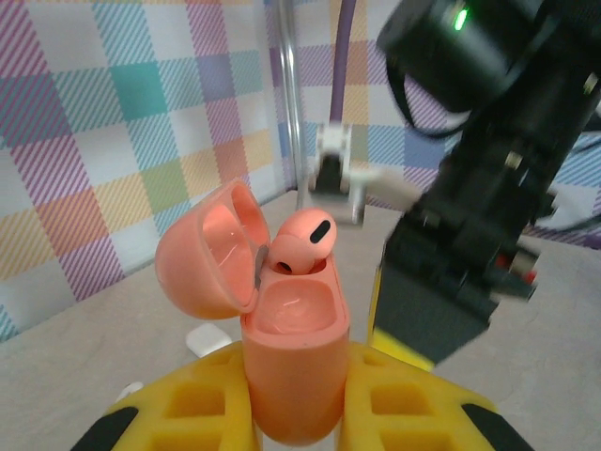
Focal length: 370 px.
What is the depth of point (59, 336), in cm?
52.5
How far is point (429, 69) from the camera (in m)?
0.182
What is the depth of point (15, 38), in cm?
49.5
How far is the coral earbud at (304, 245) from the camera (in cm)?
10.0
